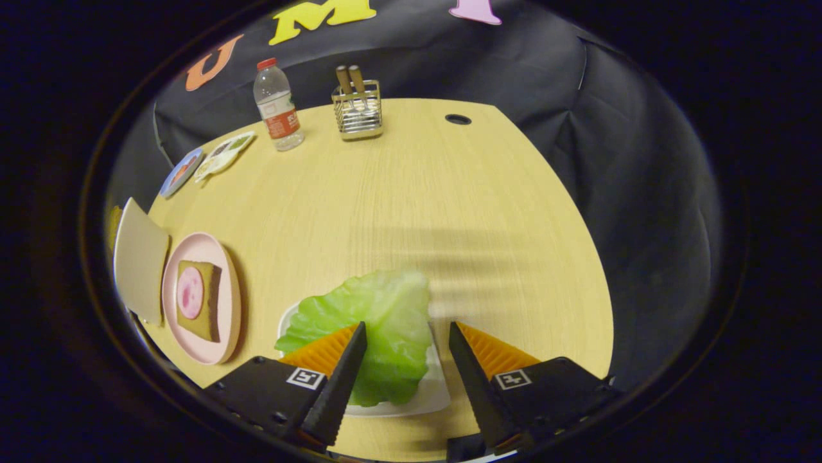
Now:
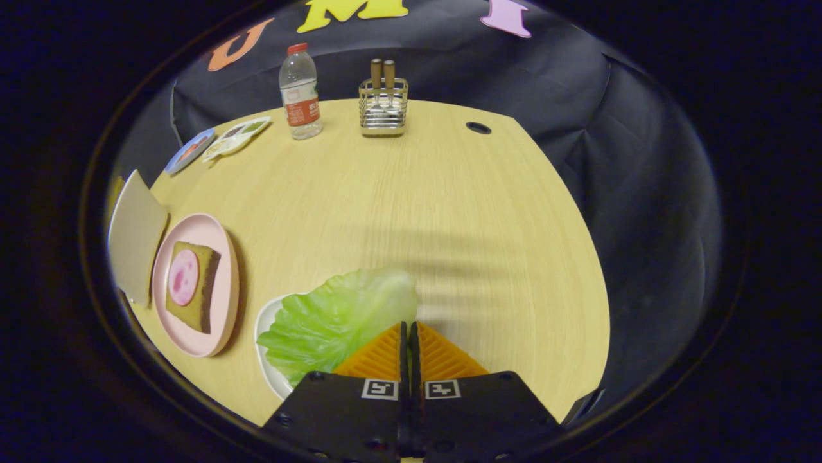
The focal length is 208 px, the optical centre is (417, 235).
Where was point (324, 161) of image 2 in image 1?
[308, 169]
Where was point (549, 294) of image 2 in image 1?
[540, 280]
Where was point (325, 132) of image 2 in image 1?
[307, 141]
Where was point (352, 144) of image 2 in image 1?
[334, 150]
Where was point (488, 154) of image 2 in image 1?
[470, 145]
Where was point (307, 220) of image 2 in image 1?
[296, 228]
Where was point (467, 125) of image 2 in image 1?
[447, 117]
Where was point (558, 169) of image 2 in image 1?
[545, 153]
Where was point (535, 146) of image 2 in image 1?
[519, 133]
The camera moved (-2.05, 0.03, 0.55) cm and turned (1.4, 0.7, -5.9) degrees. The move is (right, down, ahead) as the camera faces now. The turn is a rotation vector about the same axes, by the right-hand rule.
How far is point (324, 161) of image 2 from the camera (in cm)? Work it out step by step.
Same point in image 1: (308, 169)
Lens distortion: too large to triangulate
Estimated depth ≈ 26.5 cm
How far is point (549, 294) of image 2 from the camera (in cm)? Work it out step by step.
Same point in image 1: (540, 280)
Lens distortion: too large to triangulate
Estimated depth ≈ 17.8 cm
